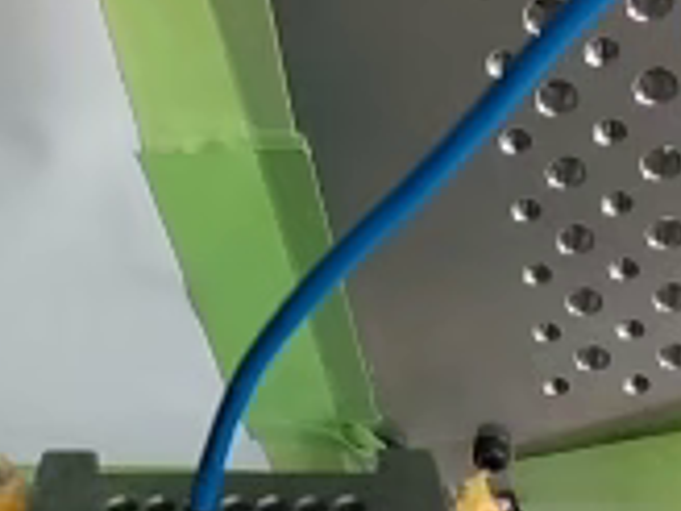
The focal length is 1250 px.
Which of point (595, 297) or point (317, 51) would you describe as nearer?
point (317, 51)

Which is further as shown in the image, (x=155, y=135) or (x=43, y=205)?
(x=43, y=205)

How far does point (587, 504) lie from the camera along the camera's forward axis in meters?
0.367

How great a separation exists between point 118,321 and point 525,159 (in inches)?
5.11

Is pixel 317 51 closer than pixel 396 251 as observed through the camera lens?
Yes

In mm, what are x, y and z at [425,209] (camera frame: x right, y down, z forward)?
(21, -11, 312)

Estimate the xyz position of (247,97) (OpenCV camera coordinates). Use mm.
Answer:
(-22, -37, 297)

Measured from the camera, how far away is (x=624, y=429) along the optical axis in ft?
1.151

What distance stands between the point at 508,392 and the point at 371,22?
119 mm

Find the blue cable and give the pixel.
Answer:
(421,184)

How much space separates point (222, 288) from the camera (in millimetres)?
340

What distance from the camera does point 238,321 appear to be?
34.8 centimetres

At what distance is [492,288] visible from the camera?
0.325 m

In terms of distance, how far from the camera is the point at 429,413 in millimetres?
361

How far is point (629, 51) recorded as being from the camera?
0.275 metres

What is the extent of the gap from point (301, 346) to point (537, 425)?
0.070 metres

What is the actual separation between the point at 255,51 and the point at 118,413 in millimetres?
148

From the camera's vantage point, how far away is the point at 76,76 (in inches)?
11.89
